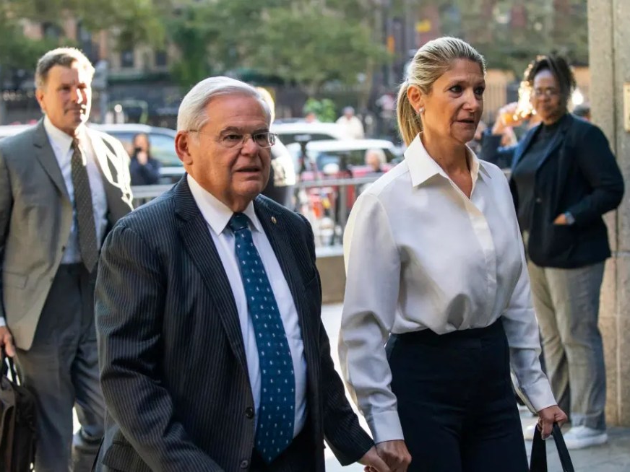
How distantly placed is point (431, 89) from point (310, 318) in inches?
34.9

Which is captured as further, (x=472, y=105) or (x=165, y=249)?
(x=472, y=105)

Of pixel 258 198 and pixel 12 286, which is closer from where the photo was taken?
pixel 258 198

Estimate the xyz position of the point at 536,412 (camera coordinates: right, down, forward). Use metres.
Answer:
(0.67, 0.54, 3.81)

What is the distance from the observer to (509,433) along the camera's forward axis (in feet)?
12.0

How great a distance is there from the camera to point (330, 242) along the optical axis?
1310 centimetres

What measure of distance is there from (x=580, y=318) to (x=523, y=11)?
49510mm

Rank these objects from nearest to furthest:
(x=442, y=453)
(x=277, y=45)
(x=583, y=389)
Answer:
(x=442, y=453) → (x=583, y=389) → (x=277, y=45)

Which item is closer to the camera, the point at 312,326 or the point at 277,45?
the point at 312,326

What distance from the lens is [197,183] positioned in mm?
3193

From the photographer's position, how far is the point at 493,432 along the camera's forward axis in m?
3.65

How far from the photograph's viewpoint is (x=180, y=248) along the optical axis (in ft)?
10.1

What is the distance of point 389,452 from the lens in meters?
3.47

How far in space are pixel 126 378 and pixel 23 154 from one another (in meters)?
2.59

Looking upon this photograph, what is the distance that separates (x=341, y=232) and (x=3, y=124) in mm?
29782

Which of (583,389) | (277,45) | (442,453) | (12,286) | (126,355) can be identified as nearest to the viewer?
(126,355)

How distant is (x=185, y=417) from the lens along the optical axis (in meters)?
3.04

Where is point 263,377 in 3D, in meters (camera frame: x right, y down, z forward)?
(-0.13, 0.35, 3.08)

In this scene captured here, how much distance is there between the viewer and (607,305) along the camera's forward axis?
23.0ft

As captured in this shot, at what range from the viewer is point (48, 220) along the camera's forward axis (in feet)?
17.4

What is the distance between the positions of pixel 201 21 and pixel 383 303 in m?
54.5

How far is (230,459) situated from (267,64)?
52.5 meters

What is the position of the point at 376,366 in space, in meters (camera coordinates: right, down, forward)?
(0.18, 0.38, 3.61)
